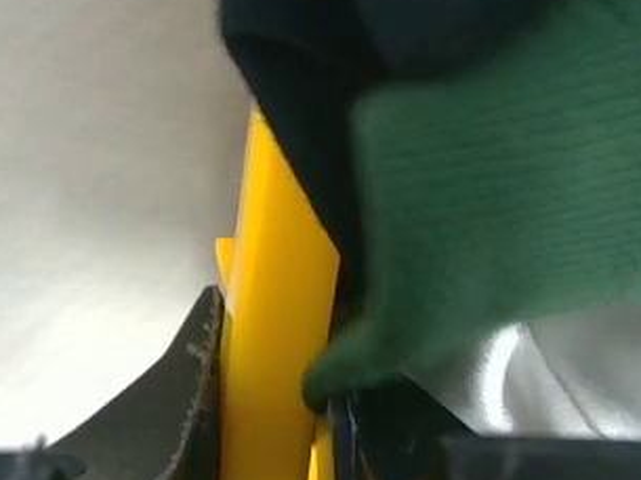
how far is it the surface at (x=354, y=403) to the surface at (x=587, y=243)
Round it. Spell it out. two inches
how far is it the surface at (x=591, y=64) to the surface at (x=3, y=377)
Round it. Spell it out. five inches
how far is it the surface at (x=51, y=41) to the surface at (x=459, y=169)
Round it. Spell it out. three inches
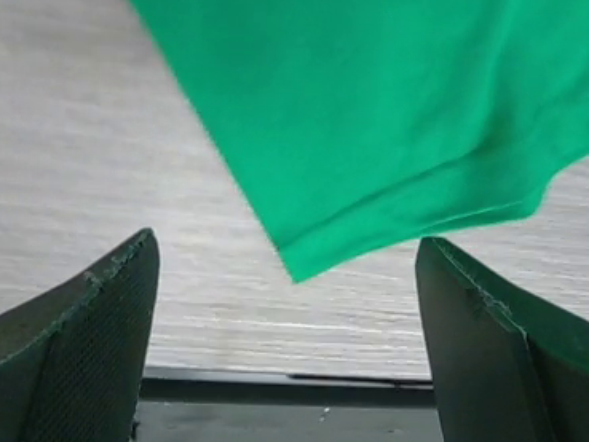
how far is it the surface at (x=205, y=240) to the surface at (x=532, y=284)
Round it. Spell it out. six inches
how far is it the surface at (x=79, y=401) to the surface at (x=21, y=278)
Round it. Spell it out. six inches
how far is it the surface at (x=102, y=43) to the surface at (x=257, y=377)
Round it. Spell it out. six inches
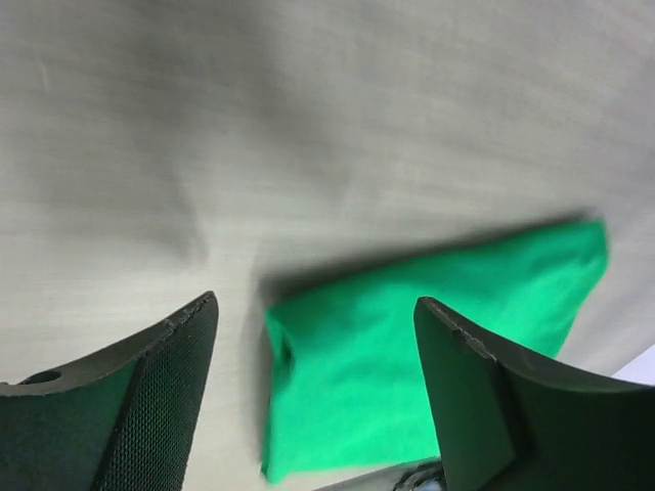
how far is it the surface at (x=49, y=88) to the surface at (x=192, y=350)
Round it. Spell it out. three inches
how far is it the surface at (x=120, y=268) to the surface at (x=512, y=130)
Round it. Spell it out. seven inches
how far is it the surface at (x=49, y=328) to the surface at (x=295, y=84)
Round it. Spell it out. five inches
